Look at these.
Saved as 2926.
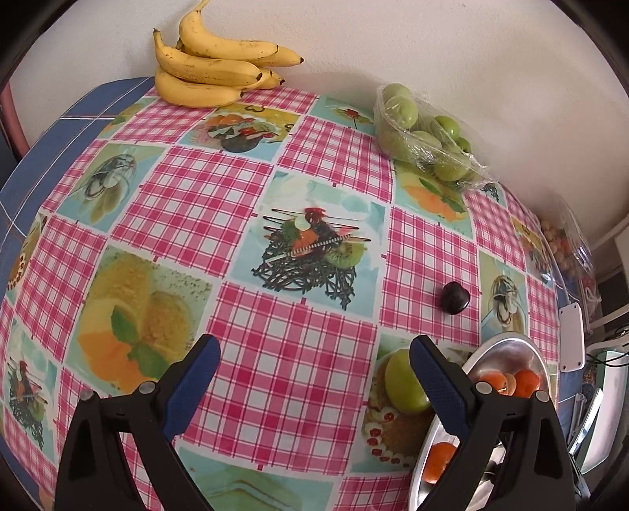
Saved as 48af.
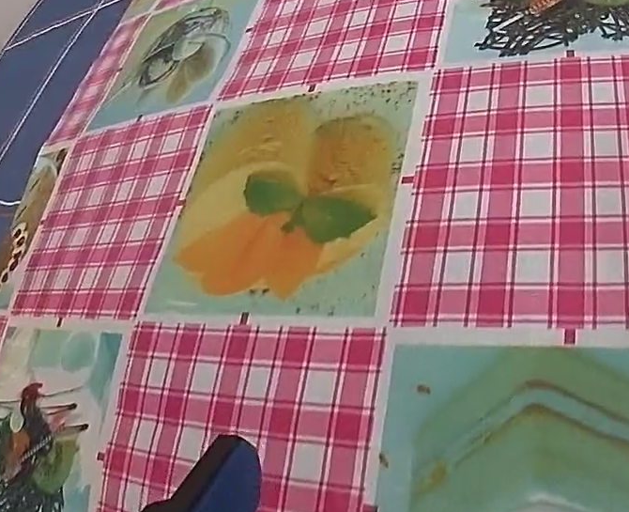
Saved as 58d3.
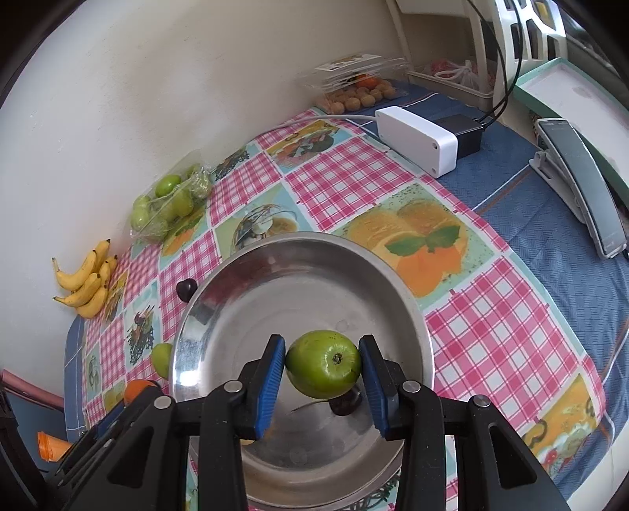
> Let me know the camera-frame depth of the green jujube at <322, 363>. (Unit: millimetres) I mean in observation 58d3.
That's 99 mm.
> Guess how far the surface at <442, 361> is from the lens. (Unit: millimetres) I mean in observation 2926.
Looks like 84 mm.
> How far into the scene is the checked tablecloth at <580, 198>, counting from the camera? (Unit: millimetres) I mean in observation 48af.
Roughly 186 mm.
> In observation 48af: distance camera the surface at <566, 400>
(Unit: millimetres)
Close to 155 mm.
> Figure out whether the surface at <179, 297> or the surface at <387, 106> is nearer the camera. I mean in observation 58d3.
It looks like the surface at <179, 297> is nearer.
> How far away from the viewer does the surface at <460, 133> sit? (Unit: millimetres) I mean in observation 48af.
Its depth is about 224 mm.
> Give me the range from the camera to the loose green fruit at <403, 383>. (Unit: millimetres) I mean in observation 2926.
The loose green fruit at <403, 383> sits about 139 mm away.
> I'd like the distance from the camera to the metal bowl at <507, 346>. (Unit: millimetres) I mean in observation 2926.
I'd say 174 mm.
